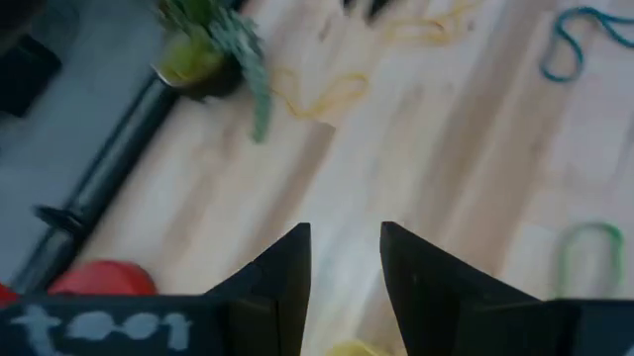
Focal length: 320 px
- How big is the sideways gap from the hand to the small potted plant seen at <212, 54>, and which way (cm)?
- Left by 12.1 cm
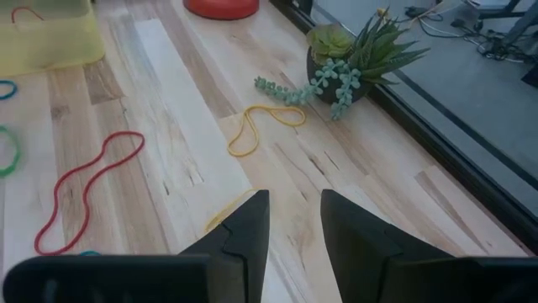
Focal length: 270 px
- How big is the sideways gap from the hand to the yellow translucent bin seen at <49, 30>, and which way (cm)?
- Left by 28.3 cm
